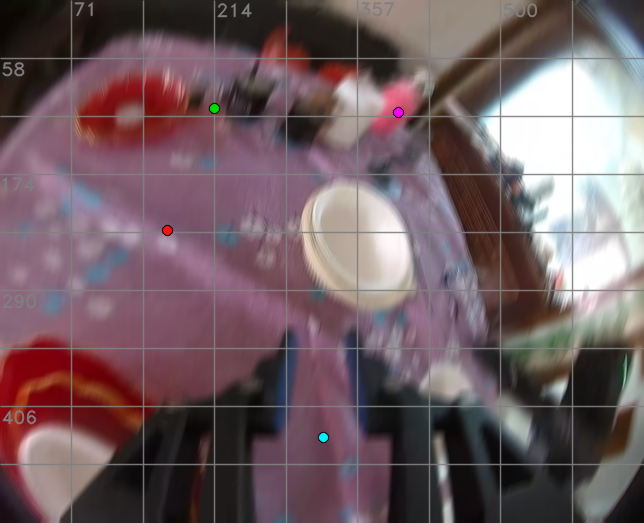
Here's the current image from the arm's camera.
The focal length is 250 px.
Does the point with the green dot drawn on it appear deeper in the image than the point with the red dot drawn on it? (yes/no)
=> yes
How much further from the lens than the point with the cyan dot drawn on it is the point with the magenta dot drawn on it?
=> 24.2 cm
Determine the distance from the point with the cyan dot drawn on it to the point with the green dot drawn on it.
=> 44.3 cm
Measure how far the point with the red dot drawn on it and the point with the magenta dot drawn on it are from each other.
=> 50.3 cm
